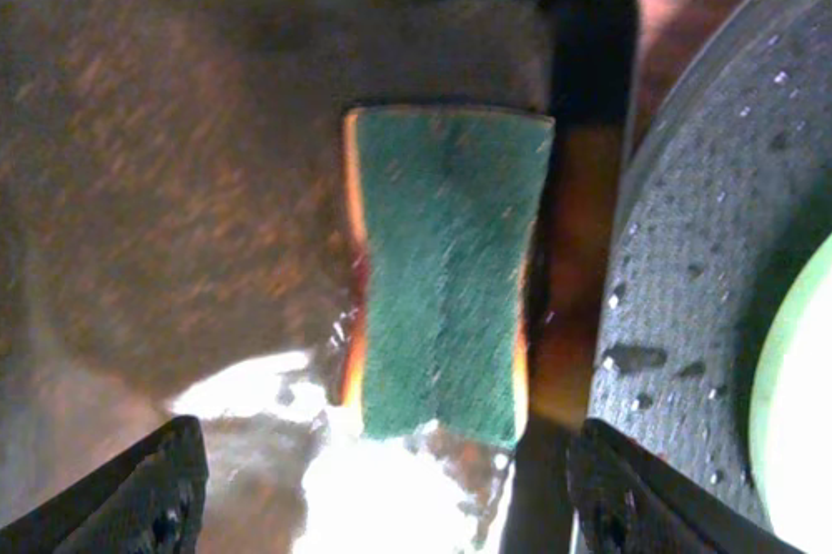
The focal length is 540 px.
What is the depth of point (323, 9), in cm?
15.3
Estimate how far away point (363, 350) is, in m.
0.14
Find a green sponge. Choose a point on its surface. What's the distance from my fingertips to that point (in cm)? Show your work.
Where the fingertips would meet: pixel (383, 447), depth ≈ 9.5 cm
Green sponge: pixel (445, 162), depth ≈ 13.4 cm
Ahead = object depth − fingertip depth = 13.4 − 9.5 = 3.9 cm
Right of the fingertips ≈ 1.5 cm
Down from the fingertips ≈ -5.7 cm
Straight-line distance = √(ahead² + right² + down²) = √(3.9² + 1.5² + (-5.7)²) = 7.1 cm
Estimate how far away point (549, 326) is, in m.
0.16
